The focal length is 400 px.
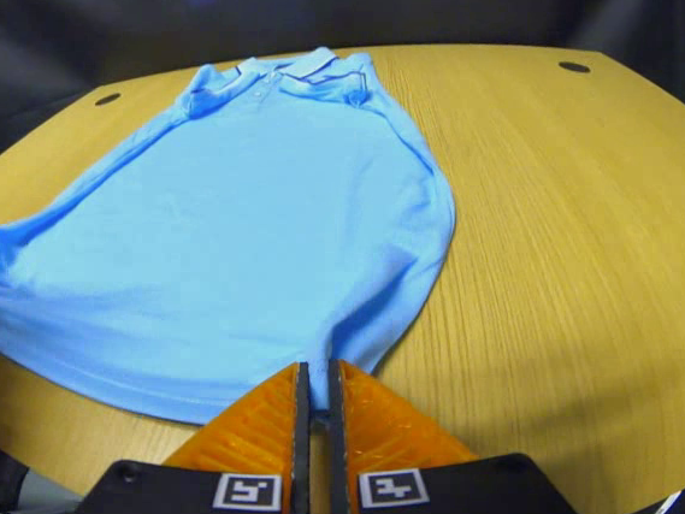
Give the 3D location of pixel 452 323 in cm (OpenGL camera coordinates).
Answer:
(5.9, -4.1, -20.0)

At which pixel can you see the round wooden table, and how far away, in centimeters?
(629, 244), 21.9 centimeters

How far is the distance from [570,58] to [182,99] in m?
0.66

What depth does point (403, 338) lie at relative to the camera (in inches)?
7.72

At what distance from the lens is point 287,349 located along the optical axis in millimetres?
195

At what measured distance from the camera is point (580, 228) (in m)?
0.24

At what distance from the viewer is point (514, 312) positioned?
0.654 ft

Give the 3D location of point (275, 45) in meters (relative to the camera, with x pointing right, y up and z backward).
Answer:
(-0.122, 0.444, -0.609)

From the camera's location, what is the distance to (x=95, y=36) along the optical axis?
549 millimetres

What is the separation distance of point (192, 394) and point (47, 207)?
0.30 meters

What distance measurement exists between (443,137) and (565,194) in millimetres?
132

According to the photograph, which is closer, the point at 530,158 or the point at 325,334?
the point at 325,334

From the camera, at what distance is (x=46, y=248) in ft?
0.86

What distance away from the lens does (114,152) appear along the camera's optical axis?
369mm

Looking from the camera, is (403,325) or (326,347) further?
(403,325)

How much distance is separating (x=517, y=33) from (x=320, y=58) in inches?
15.70

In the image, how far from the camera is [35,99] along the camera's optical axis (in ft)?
2.00

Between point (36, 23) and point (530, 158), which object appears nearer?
point (530, 158)
